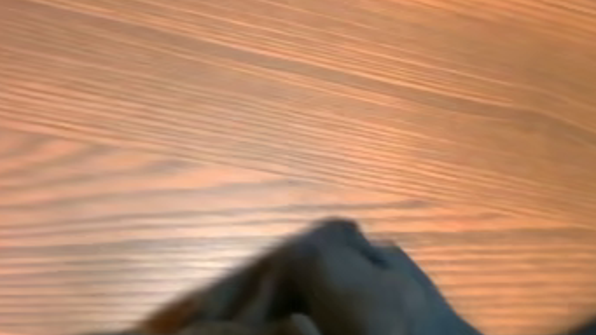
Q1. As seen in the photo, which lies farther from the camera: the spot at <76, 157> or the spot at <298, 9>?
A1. the spot at <298, 9>

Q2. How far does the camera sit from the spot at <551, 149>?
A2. 19.6 inches

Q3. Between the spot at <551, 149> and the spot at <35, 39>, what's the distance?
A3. 16.4 inches

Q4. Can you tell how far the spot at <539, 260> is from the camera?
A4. 18.0 inches

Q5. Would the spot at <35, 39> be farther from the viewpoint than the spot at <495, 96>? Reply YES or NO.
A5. NO

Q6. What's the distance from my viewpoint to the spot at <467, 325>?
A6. 16.4 inches

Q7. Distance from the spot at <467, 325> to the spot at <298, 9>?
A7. 11.0 inches

